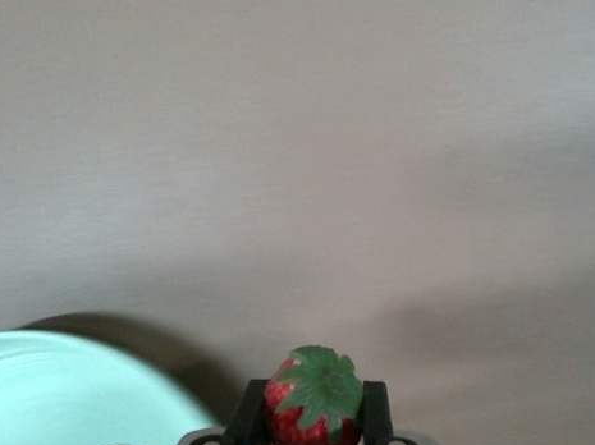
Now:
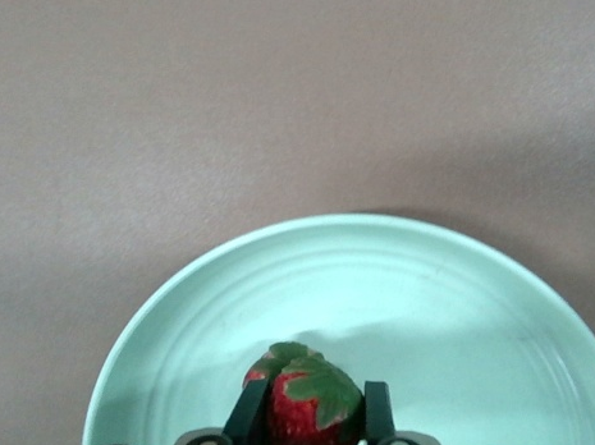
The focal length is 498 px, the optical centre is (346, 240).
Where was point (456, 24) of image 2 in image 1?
[121, 169]
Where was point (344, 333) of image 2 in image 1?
[54, 414]
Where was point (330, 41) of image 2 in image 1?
[28, 184]
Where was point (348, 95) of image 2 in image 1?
[45, 226]
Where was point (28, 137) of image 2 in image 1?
out of view
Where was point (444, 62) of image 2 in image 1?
[115, 198]
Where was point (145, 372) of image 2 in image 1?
out of view
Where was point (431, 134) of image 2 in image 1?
[111, 256]
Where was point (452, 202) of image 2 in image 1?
[131, 309]
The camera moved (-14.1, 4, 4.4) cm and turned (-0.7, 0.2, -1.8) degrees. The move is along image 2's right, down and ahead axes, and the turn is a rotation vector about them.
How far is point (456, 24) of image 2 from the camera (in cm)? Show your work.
In image 1: (121, 169)
Lens distortion: small
Corrected for the turn = (121, 169) rotated by (0.7, -0.2, 1.8) degrees = (121, 156)
Parallax in x = 121 - 456 = -335 px
Pixels from centre = 121 - 346 = -225 px
Depth = (focal length * move right - pixels from centre * move ahead) / parallax = (498 * (-14.1) - (-225) * 4.4) / (-335) = (-7021.8 - (-990)) / (-335) = -6031.8 / (-335) = 18.0 cm
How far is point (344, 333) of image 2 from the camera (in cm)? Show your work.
In image 1: (54, 414)
Lens distortion: small
Corrected for the turn = (54, 414) rotated by (0.7, -0.2, 1.8) degrees = (48, 398)
Parallax in x = 48 - 344 = -296 px
Pixels from centre = 48 - 346 = -298 px
Depth = (focal length * move right - pixels from centre * move ahead) / parallax = (498 * (-14.1) - (-298) * 4.4) / (-296) = (-7021.8 - (-1311.2)) / (-296) = -5710.6 / (-296) = 19.3 cm
